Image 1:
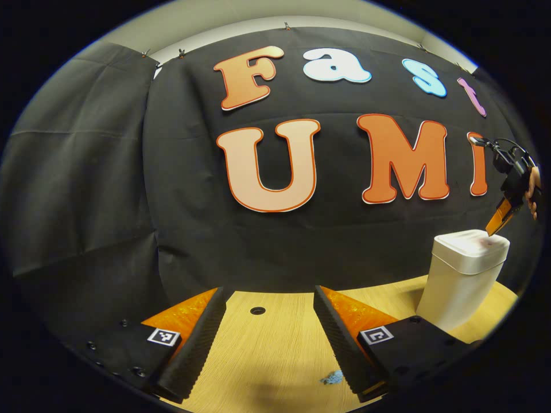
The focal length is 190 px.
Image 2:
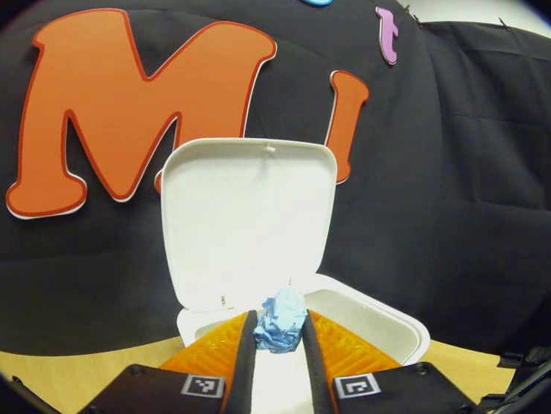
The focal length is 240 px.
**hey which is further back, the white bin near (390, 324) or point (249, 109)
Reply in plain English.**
Point (249, 109) lies farther out.

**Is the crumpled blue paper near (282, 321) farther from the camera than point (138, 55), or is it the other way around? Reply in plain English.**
Point (138, 55) is further.

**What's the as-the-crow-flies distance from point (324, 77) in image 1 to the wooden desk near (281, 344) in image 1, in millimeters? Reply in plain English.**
905 millimetres or so.

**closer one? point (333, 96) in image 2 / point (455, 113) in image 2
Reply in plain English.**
The closer one is point (333, 96) in image 2.

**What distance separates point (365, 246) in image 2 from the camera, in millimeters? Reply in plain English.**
Close to 698 millimetres.

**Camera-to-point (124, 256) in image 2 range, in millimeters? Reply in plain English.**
The depth is 306 millimetres.

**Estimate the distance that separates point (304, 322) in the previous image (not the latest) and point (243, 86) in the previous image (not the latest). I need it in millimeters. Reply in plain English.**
Around 881 millimetres, point to point.

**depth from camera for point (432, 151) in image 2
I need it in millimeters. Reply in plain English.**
About 700 millimetres from the camera.

